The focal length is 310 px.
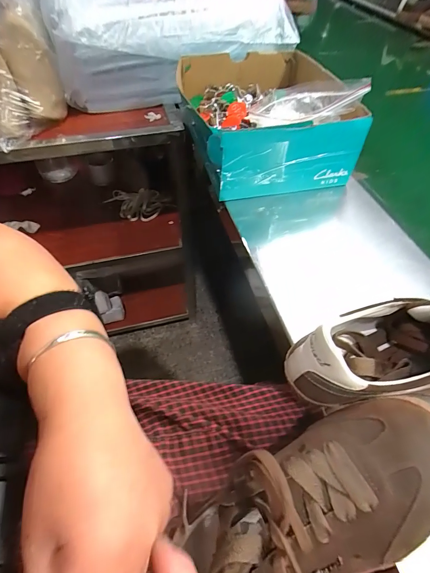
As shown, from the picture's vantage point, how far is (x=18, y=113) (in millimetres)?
573

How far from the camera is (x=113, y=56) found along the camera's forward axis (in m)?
0.57

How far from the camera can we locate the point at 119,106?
665 millimetres

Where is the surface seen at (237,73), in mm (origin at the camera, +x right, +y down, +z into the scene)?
(45, -420, 615)

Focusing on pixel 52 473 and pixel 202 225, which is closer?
pixel 52 473

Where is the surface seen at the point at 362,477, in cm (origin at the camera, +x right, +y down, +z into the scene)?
(10.3, 13.3, 21.8)

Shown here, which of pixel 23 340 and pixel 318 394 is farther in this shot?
pixel 318 394

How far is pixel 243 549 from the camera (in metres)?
0.21

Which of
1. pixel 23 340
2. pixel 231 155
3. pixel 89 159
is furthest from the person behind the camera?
pixel 89 159

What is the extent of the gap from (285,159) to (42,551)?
0.47m

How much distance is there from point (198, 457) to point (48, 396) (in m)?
0.18

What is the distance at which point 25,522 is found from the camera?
0.476 ft

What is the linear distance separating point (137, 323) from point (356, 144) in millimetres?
874

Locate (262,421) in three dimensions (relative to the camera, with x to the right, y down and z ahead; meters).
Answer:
(0.048, 0.138, 0.320)

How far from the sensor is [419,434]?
8.49 inches

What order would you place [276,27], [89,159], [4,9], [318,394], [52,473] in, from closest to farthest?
[52,473], [318,394], [4,9], [276,27], [89,159]

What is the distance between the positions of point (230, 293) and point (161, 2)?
3.188ft

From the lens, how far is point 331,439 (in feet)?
0.78

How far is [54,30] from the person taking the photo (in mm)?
549

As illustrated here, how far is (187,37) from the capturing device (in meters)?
0.58

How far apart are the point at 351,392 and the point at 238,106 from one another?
0.48 meters

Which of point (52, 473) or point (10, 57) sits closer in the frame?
point (52, 473)

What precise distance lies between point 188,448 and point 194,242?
93.6 cm
